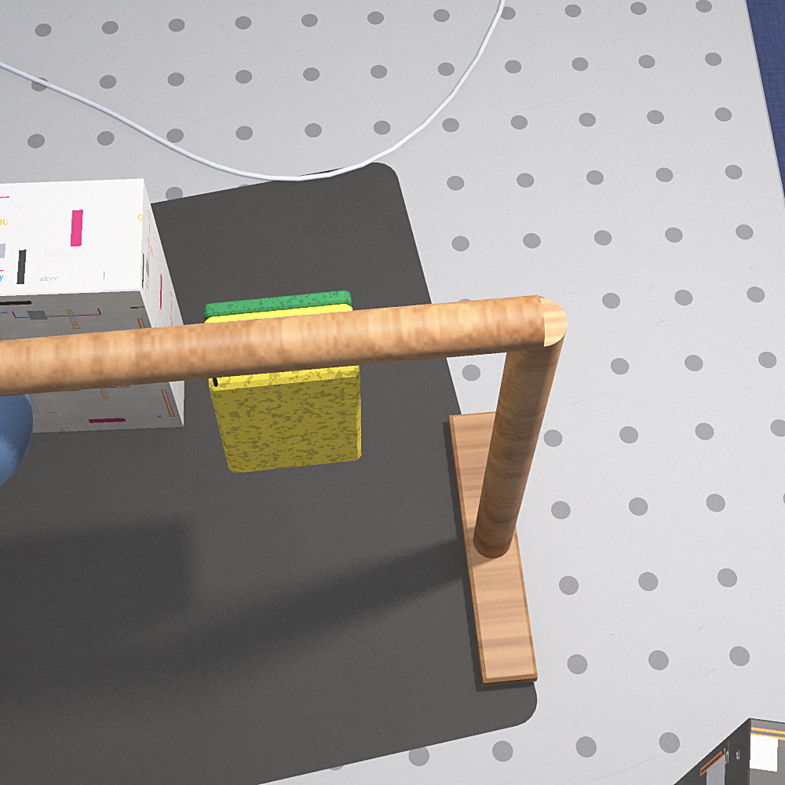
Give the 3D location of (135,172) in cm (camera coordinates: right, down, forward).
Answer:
(-16.7, -14.3, 92.1)

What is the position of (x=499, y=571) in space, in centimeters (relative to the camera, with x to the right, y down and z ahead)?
(6.0, 10.0, 79.7)

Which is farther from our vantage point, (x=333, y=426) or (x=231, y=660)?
(x=231, y=660)

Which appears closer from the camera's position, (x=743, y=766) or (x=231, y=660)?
(x=743, y=766)

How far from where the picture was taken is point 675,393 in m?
0.857

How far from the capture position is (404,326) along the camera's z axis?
54.9cm

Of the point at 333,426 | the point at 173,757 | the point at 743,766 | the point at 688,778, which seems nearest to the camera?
the point at 743,766

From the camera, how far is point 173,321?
0.816 metres

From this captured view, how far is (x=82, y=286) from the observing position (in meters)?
0.692

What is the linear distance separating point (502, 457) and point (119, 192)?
9.24 inches

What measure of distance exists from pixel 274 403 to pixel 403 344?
0.263ft

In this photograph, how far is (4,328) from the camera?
0.721 metres

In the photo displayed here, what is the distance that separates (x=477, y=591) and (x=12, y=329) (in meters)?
0.289

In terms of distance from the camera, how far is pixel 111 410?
819 mm

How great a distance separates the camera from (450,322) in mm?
550

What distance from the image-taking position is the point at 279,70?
956 mm

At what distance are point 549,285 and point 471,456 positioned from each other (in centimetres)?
13.2
